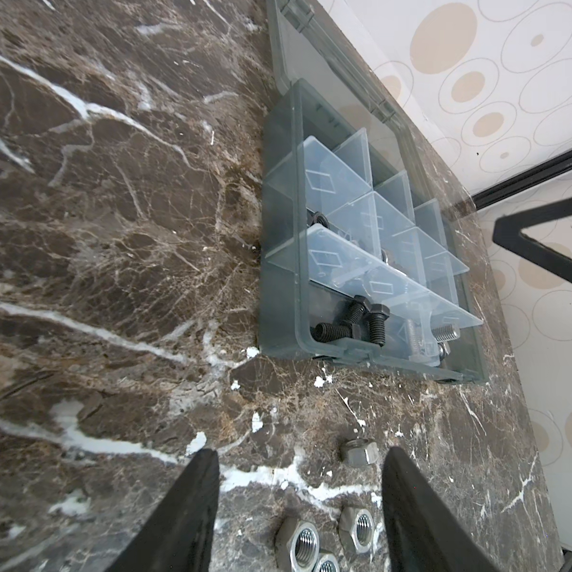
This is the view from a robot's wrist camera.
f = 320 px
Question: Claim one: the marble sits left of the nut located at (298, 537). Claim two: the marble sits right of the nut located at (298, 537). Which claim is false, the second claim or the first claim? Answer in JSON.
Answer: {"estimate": "the second claim"}

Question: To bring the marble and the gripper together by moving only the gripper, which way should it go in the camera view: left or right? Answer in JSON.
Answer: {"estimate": "left"}

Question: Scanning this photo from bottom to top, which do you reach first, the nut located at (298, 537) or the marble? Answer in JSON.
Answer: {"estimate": "the nut"}

